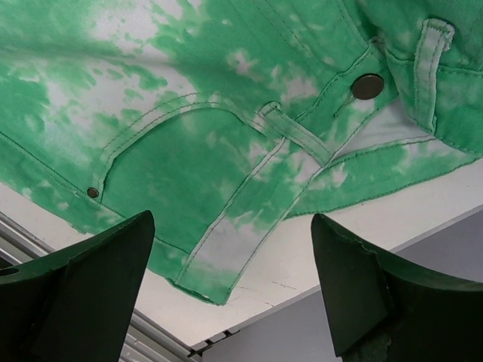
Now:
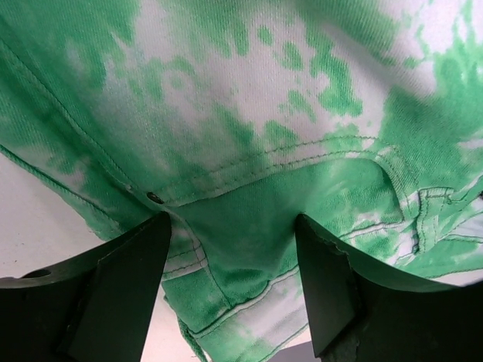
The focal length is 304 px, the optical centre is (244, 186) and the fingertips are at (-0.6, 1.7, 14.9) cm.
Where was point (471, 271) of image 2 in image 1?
[433, 179]
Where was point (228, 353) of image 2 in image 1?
[205, 286]
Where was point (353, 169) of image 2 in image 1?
[207, 119]
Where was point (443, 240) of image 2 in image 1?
[366, 153]
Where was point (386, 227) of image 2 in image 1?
[272, 153]
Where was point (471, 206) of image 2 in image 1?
[354, 108]
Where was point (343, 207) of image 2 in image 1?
[232, 152]
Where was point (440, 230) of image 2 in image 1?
[333, 139]
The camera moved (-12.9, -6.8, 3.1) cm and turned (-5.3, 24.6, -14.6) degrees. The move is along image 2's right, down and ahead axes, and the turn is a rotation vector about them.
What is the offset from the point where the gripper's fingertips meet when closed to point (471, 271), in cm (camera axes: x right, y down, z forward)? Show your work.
In image 1: (433, 179)
Lens distortion: small
Without the rotation = (433, 179) rotated by (5.3, -24.6, 14.6) degrees = (284, 180)
Shift in x = 284 - 471 = -187 px
Pixels from centre = 284 - 244 = 40 px
Depth = (focal length * move right - pixels from centre * move ahead) / shift = (304 * (-12.9) - 40 * 3.1) / (-187) = (-3921.6 - 124) / (-187) = -4045.6 / (-187) = 21.6 cm
Right of the camera ~ 16.4 cm
Down from the camera ~ 6.1 cm
From the fingertips = (right, down, depth) - fingertips = (16.4, 6.1, 21.6) - (-0.6, 1.7, 14.9) = (17.0, 4.4, 6.7) cm
Between the fingers? no
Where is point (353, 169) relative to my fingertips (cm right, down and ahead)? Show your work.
In image 1: (207, 119)
Lens distortion: small
Without the rotation = (207, 119) rotated by (5.3, -24.6, 14.6) degrees = (83, 49)
Shift in x = 83 - 353 = -270 px
Pixels from centre = 83 - 244 = -161 px
Depth = (focal length * move right - pixels from centre * move ahead) / shift = (304 * (-12.9) - (-161) * 3.1) / (-270) = (-3921.6 - (-499.1)) / (-270) = -3422.5 / (-270) = 12.7 cm
Right of the camera = (x - centre x) * depth / focal length = (353 - 244) * 12.7 / 304 = 4.6 cm
Down from the camera = (y - centre y) * depth / focal length = (169 - 186) * 12.7 / 304 = -0.7 cm
From the fingertips = (right, down, depth) - fingertips = (4.6, -0.7, 12.7) - (-0.6, 1.7, 14.9) = (5.2, -2.4, -2.2) cm
Between the fingers? no
